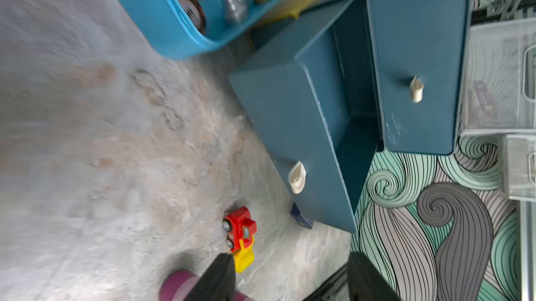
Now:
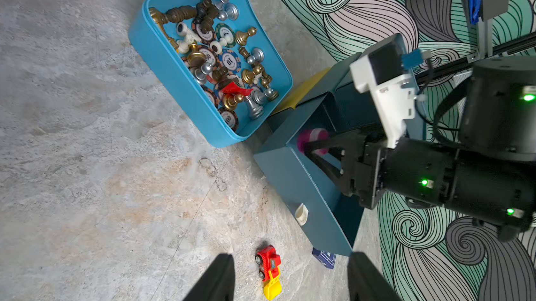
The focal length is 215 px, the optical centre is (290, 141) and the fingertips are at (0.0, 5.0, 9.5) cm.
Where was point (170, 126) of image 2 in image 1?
out of view
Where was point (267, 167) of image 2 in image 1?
[251, 99]
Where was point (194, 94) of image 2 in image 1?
out of view
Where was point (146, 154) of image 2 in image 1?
[1, 38]
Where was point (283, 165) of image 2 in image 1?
[283, 98]
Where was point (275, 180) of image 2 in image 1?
[261, 123]
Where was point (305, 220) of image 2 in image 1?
[301, 186]
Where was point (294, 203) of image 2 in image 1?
[287, 160]
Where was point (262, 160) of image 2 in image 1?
[244, 86]
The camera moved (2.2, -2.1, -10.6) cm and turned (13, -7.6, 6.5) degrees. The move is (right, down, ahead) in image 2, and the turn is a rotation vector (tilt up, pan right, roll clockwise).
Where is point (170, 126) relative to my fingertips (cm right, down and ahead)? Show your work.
Match in image 1: out of view, so can't triangulate
Estimated depth ≈ 28.0 cm
Right of the camera = (x - centre x) · depth / focal length = (170 - 290) · 28.0 / 215 = -15.6 cm
Down from the camera = (y - centre y) · depth / focal length = (126 - 141) · 28.0 / 215 = -2.0 cm
Offset = (right, down, depth) - fingertips = (-15.6, -2.0, 28.0) - (0.0, 5.0, 9.5) = (-15.6, -7.0, 18.5) cm
If I closed now, would that point be between the fingertips? no
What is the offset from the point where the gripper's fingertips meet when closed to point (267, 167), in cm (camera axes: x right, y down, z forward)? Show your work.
Match in image 1: (251, 99)
Lens distortion: small, but non-square pixels can throw off triangulation
Estimated depth ≈ 28.2 cm
Right of the camera ≈ -3.1 cm
Down from the camera ≈ 3.2 cm
Offset = (right, down, depth) - fingertips = (-3.1, 3.2, 28.2) - (0.0, 5.0, 9.5) = (-3.1, -1.8, 18.7) cm
If I closed now, would that point be between the fingertips? no
